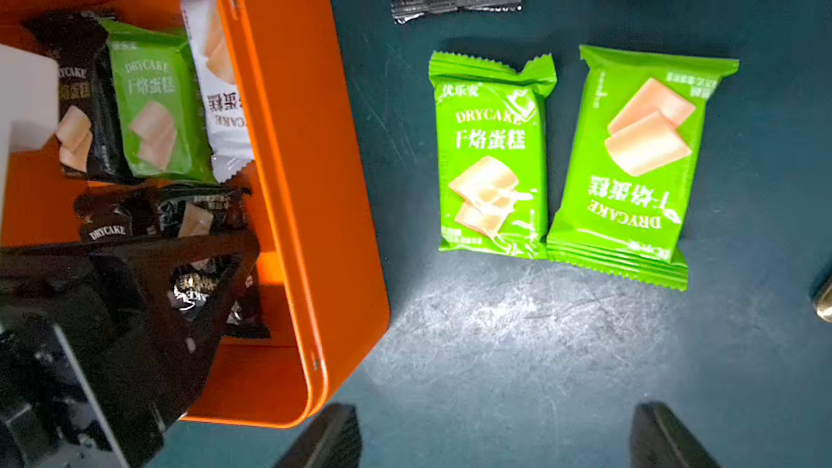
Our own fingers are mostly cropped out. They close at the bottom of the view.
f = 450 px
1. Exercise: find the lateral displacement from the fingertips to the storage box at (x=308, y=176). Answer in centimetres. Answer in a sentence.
Relative to the jaws, the side-to-side position of the storage box at (x=308, y=176) is 7.3 centimetres to the left.
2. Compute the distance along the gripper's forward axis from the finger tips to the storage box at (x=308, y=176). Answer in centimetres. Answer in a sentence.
Along where the gripper points, the separation between its tips and the storage box at (x=308, y=176) is 10.0 centimetres.
